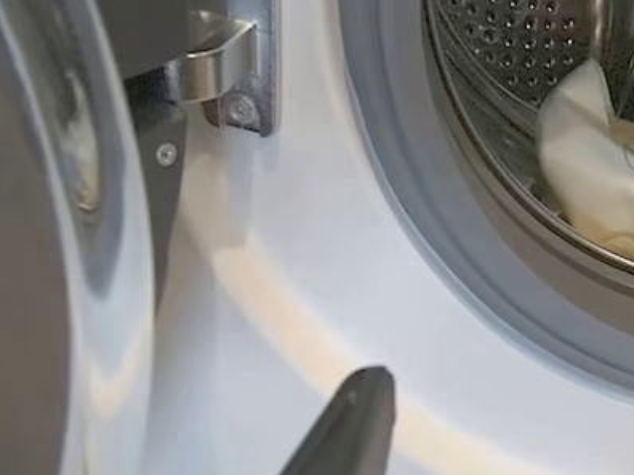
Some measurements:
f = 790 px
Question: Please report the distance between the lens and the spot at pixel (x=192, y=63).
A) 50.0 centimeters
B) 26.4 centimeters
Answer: B

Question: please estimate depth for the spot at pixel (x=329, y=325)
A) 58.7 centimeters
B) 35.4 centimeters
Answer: B

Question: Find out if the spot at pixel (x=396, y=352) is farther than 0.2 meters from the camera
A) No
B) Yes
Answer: B

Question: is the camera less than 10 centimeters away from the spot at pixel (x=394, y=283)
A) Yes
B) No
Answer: B

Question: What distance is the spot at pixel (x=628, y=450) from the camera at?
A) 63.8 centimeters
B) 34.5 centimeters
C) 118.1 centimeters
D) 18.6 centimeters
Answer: B

